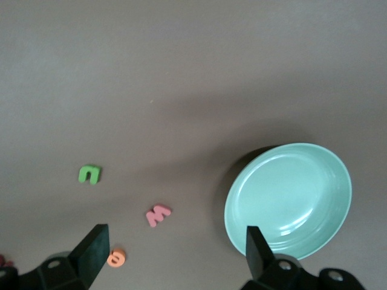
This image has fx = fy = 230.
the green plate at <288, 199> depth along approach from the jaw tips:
190 millimetres
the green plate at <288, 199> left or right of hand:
Right
